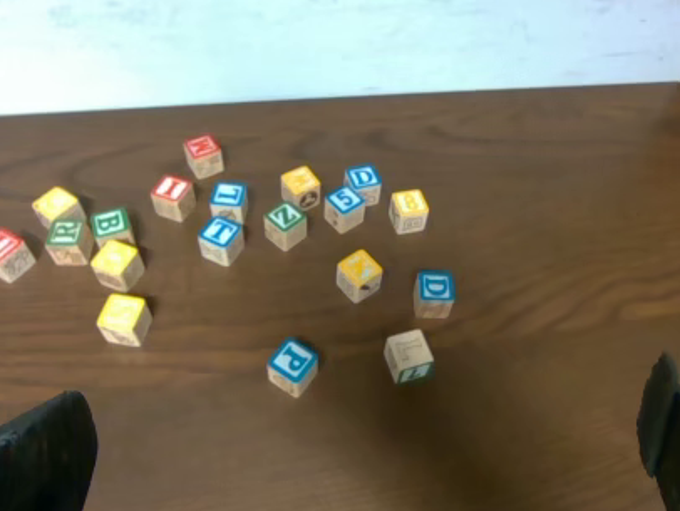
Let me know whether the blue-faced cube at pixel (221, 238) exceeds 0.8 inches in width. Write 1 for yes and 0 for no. 1
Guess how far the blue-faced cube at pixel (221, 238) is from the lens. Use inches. 19.3 inches
